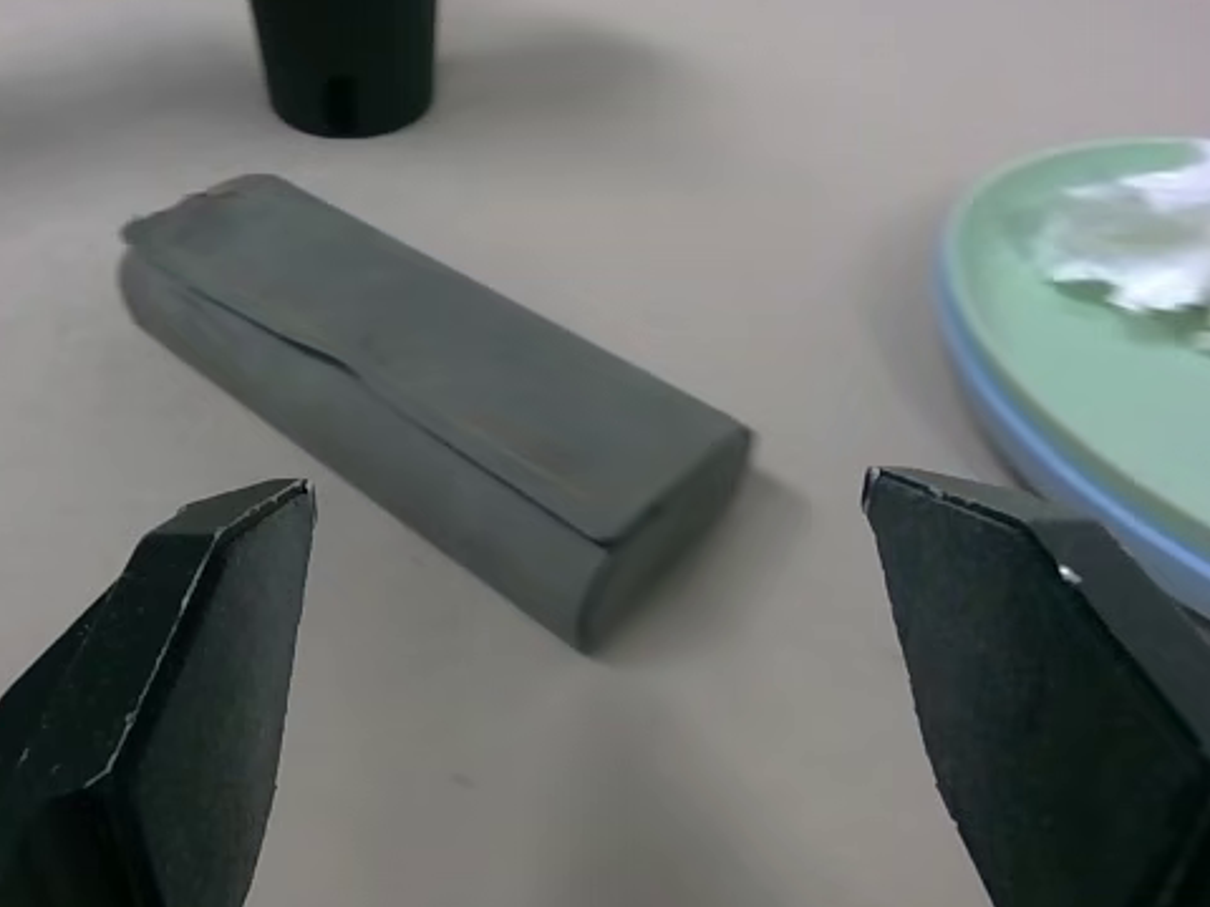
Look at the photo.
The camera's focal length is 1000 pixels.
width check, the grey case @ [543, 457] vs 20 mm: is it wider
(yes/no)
yes

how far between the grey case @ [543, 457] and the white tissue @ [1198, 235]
165 mm

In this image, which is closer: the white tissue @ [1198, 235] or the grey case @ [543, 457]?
the grey case

